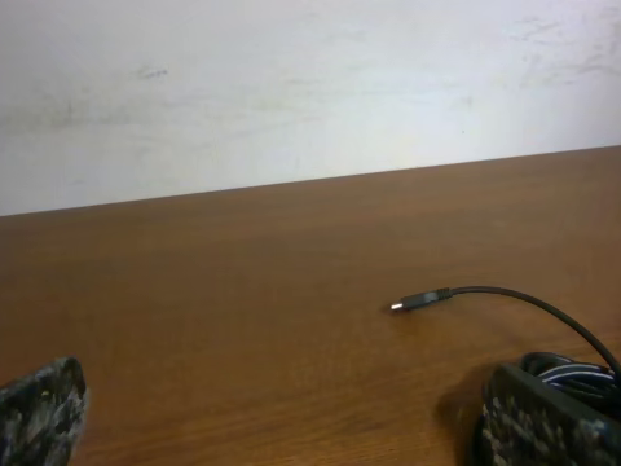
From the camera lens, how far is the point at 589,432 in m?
0.07

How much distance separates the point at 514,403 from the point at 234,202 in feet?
1.71

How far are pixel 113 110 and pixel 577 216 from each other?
0.60 metres

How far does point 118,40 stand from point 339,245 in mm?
365

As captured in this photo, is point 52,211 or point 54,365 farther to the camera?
point 52,211

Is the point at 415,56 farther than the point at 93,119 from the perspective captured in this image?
Yes

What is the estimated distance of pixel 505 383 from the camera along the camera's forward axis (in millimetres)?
92

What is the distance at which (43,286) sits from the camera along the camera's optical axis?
1.374 ft

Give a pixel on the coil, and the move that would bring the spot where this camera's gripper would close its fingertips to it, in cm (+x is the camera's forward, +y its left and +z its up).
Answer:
(604, 377), offset (18.0, -19.4, -5.9)

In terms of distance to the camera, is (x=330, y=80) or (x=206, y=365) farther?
(x=330, y=80)

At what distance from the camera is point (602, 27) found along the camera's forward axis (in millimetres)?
633

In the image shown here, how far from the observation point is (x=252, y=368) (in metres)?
0.32

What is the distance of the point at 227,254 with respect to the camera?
466 mm

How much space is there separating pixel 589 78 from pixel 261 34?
51.5 centimetres

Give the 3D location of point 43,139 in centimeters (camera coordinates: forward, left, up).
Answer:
(53.4, 35.0, 12.3)

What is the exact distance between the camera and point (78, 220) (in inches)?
21.53

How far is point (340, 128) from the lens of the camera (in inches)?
24.29

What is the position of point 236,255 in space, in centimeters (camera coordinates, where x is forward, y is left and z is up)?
(46.3, 8.3, -2.5)
